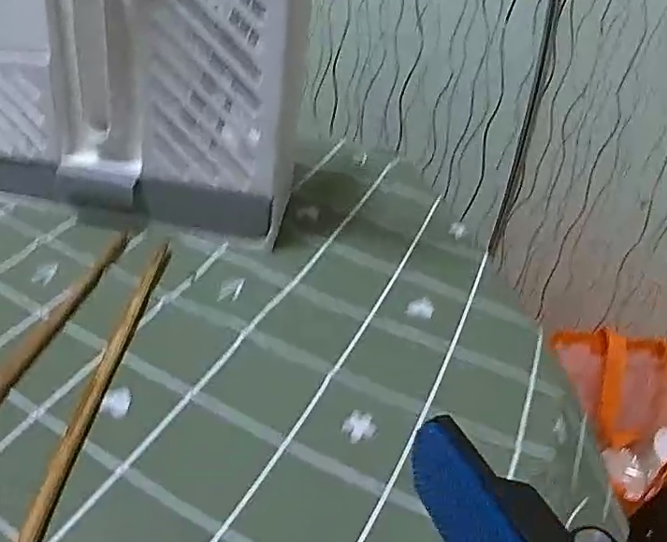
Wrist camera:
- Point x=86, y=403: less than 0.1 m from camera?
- No.
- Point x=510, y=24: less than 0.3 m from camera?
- No.
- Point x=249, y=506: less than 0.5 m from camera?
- Yes.
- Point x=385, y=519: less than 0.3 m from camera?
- Yes.
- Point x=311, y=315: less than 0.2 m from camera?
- No.
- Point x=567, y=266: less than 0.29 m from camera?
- No.
